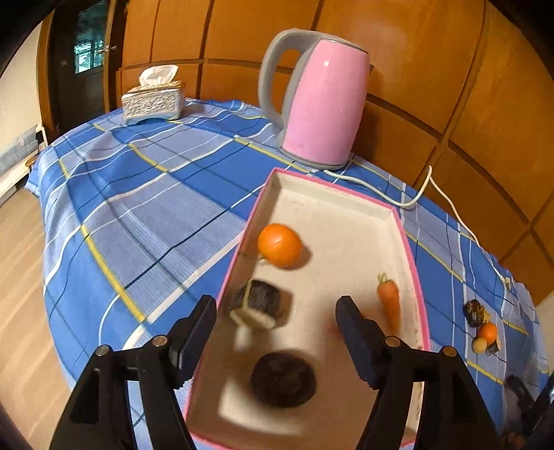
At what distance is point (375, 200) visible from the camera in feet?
0.92

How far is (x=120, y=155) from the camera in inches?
11.79

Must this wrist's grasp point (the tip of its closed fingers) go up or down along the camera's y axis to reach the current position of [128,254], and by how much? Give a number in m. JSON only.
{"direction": "up", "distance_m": 0.021}

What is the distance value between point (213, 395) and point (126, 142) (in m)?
0.48

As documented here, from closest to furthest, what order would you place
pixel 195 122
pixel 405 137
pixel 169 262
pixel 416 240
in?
pixel 169 262 < pixel 416 240 < pixel 405 137 < pixel 195 122

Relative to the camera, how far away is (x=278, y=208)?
0.872ft

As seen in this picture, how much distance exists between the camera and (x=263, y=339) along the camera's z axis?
0.516ft

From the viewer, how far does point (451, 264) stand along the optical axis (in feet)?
0.93

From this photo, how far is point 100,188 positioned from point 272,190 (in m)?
0.26

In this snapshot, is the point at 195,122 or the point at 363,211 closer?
the point at 363,211

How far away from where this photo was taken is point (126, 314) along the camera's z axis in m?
0.14

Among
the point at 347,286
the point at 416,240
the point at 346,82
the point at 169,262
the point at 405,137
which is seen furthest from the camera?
the point at 405,137

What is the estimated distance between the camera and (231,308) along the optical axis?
0.16 m

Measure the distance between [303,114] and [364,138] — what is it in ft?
0.75

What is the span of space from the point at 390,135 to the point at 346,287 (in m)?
0.41

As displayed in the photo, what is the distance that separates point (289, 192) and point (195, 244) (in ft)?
0.50

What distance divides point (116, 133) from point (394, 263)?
64.3cm

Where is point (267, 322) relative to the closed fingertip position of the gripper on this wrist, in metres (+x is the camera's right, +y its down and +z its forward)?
(-0.005, 0.023, 0.013)

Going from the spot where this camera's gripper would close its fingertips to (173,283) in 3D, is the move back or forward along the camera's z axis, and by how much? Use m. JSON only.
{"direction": "forward", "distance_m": 0.042}

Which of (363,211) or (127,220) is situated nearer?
(127,220)

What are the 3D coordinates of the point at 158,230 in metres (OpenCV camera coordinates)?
(-0.129, -0.012, 0.210)

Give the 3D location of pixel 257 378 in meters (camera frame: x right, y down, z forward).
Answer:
(-0.011, 0.090, 0.119)

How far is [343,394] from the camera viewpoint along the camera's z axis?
0.437ft

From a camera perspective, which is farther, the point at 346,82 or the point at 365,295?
the point at 346,82

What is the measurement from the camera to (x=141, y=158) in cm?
30.7

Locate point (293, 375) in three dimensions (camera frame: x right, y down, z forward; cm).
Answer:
(1.2, 8.8, 12.0)

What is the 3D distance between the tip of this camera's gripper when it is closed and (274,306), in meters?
0.02
